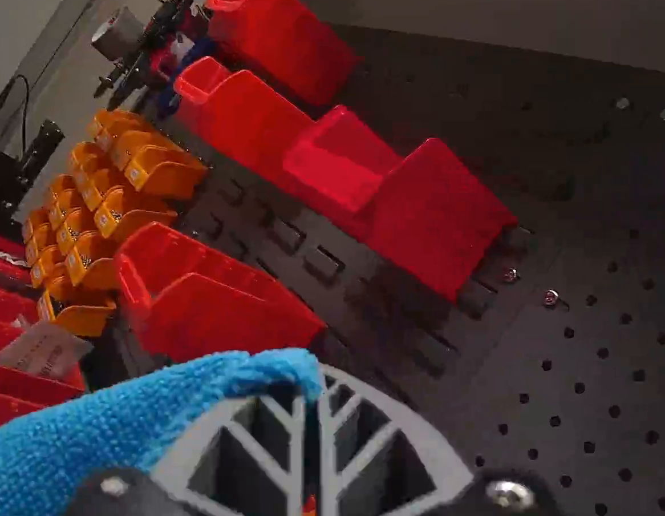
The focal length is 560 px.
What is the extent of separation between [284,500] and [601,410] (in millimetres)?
298

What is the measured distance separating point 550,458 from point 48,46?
8.502ft

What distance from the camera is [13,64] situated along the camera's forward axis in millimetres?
2216

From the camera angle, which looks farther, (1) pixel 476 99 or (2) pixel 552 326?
(1) pixel 476 99

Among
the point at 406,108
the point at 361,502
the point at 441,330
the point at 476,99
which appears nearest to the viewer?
the point at 361,502

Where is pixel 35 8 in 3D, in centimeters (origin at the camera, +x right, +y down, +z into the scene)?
(-127.2, -106.1, 217.3)

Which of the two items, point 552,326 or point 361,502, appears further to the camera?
point 552,326

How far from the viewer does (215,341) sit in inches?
16.80

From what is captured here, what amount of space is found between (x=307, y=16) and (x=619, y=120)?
1.066 ft

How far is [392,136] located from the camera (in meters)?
0.543

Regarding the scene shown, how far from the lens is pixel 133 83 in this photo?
2.591 ft

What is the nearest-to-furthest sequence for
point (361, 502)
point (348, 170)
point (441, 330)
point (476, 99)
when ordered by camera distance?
point (361, 502)
point (348, 170)
point (441, 330)
point (476, 99)

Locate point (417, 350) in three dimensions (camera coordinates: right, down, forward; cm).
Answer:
(6.4, 7.0, 41.9)

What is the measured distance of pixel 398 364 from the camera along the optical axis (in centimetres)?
42.6

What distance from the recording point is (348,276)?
499mm

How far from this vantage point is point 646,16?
1.760 feet

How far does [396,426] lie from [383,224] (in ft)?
0.813

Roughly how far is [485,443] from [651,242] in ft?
0.541

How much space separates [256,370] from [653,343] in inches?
11.42

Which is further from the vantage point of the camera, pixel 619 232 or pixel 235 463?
pixel 619 232

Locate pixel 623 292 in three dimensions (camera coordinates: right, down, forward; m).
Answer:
(0.181, 0.022, 0.340)

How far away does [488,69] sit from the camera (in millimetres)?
496

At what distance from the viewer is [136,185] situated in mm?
707
